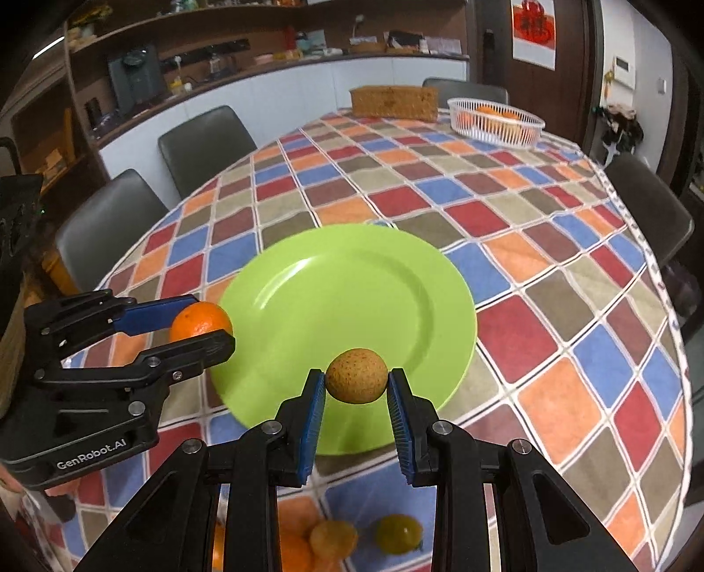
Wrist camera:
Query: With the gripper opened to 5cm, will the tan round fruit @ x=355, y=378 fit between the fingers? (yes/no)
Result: Yes
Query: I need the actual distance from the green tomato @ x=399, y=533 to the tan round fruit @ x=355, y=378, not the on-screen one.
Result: 9.8cm
